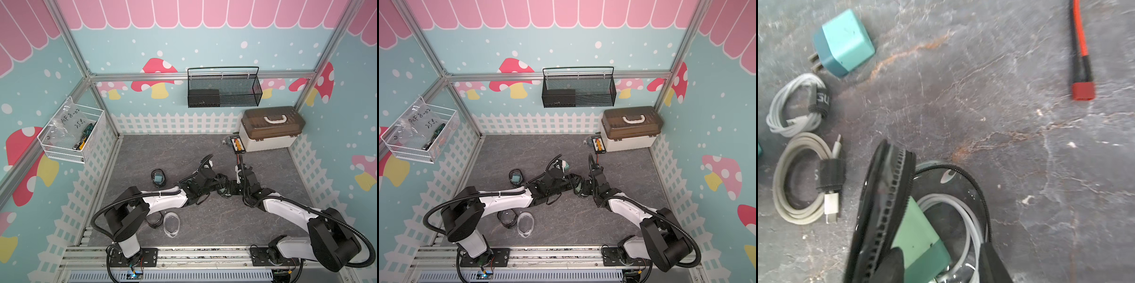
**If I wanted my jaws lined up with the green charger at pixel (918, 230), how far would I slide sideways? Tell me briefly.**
Maybe 0.5 in to the left.

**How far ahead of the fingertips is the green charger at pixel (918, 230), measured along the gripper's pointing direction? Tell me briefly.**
The green charger at pixel (918, 230): 1.4 in.

